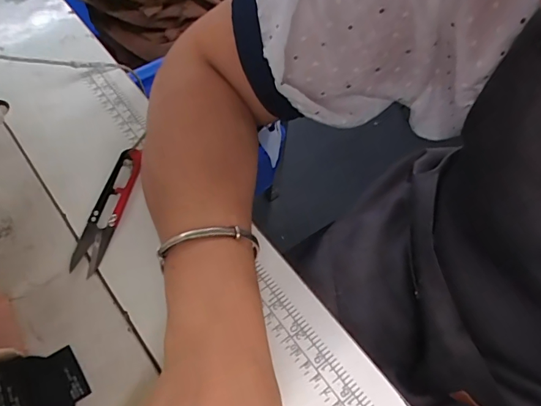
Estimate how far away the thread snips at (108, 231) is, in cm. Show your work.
Opposite edges: (128, 149), (71, 272)
Real size ≈ 10.3 cm
Size in the image = sqrt((128 - 71)^2 + (272 - 149)^2) = 136 px
Focal length ≈ 440 px
Distance from the camera = focal length * real size / size in the image = 440 * 10.3 / 136 = 33.3 cm
